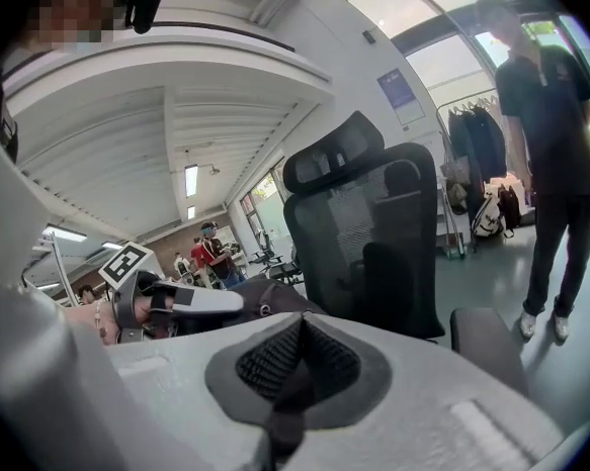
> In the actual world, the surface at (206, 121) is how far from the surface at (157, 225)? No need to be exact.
404cm
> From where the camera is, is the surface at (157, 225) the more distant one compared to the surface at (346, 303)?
Yes
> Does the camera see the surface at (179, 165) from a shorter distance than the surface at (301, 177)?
No
